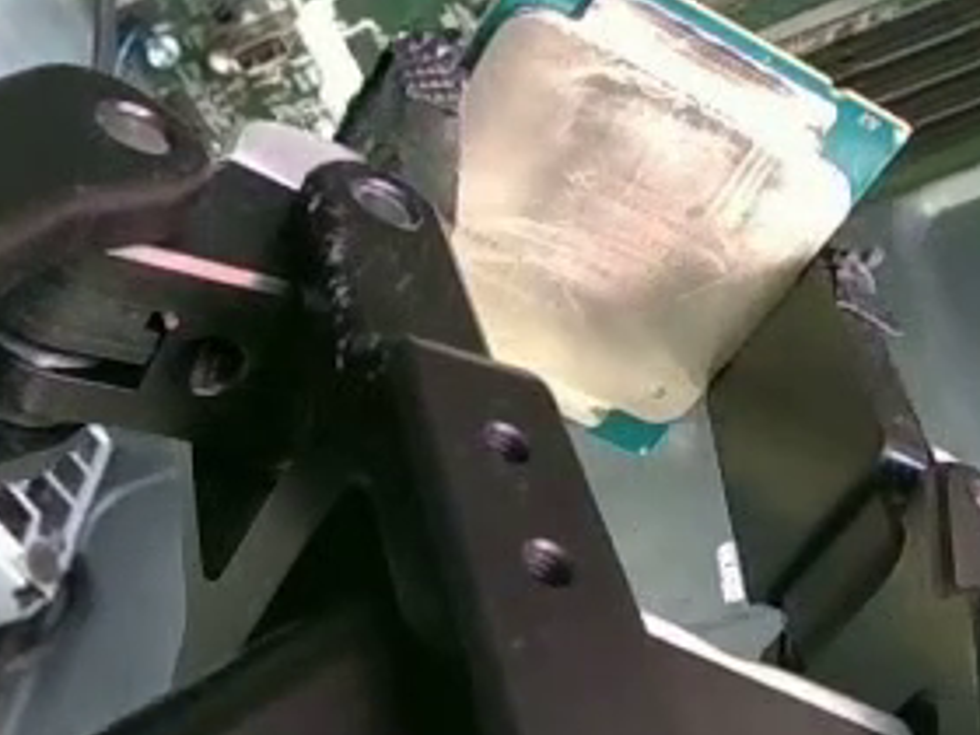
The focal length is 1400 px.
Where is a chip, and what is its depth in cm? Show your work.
Location: (638, 173)
Edges: (459, 108), (777, 292)
Size in pixels = √((777 - 459)² + (292 - 108)²) = 367 px
Actual size ≈ 4.0 cm
Distance from the camera = focal length × actual size / size in pixels = 1400 × 4.0 / 367 = 15.3 cm
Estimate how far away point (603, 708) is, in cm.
7.1
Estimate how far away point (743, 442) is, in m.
0.148
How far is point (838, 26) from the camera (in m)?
0.331
